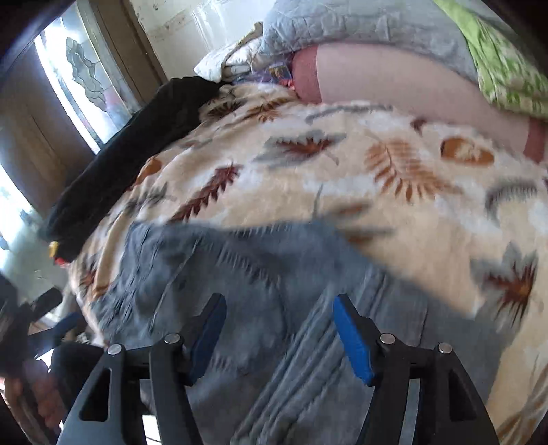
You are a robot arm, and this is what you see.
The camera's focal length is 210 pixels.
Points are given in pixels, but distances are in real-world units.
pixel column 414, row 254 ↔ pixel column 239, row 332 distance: 193mm
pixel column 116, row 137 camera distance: 368mm
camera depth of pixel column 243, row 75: 530mm
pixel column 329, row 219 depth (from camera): 241mm
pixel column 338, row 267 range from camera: 189mm
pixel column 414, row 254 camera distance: 189mm
